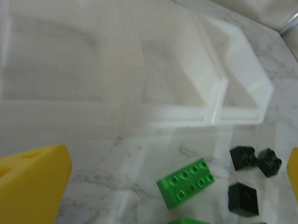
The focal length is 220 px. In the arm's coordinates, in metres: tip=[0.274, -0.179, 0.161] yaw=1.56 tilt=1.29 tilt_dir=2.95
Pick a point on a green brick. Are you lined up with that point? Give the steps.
Green brick: pixel (186, 182)
Where the gripper would land if it went straight down: (91, 217)
Error right in the image ≈ 0.088 m
Error up in the image ≈ 0.040 m
Image right, in the arm's axes = (cos(yaw), sin(yaw)) = (cos(1.56), sin(1.56)) = (0.011, 1.000)
Image up, in the arm's axes = (-sin(yaw), cos(yaw)) = (-1.000, 0.011)
Move = error right × image right + error up × image up = 0.088 × (0.011, 1.000) + 0.040 × (-1.000, 0.011) = (-0.039, 0.088) m
New position = tip + move = (0.274, -0.179) + (-0.039, 0.088) = (0.235, -0.091) m
Length of the move = √((-0.039)² + 0.088²) = 0.096 m
Lined up (within 0.02 m)? 0.096 ≥ 0.02, so no
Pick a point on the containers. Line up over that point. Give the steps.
Containers: pixel (213, 96)
Where the gripper would land if it went straight down: (91, 217)
Error right in the image ≈ 0.106 m
Error up in the image ≈ 0.142 m
Image right, in the arm's axes = (cos(yaw), sin(yaw)) = (cos(1.56), sin(1.56)) = (0.011, 1.000)
Image up, in the arm's axes = (-sin(yaw), cos(yaw)) = (-1.000, 0.011)
Move = error right × image right + error up × image up = 0.106 × (0.011, 1.000) + 0.142 × (-1.000, 0.011) = (-0.141, 0.108) m
New position = tip + move = (0.274, -0.179) + (-0.141, 0.108) = (0.133, -0.071) m
Length of the move = √((-0.141)² + 0.108²) = 0.178 m
Lined up before moving (within 0.02 m)? 0.178 ≥ 0.02, so no
